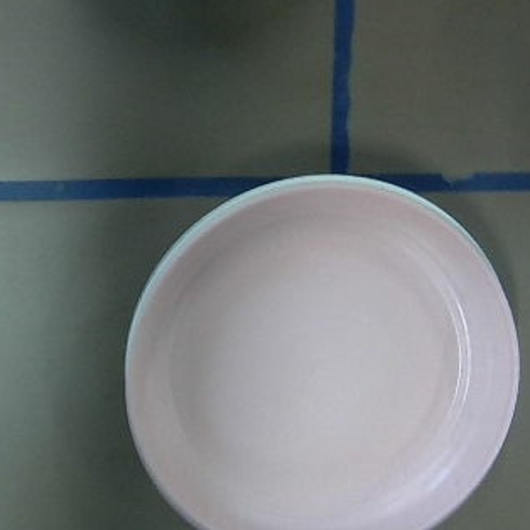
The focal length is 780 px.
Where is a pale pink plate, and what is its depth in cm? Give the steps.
Position in the image: (321, 372)
Edges: (125, 369), (517, 369)
Apparent size = 517 - 125 = 392 px
True size ≈ 20.2 cm
Depth = focal length × true size / apparent size = 780 × 20.2 / 392 = 40.2 cm
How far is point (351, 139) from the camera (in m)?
0.398
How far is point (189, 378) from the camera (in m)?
0.414
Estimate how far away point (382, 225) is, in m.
0.391
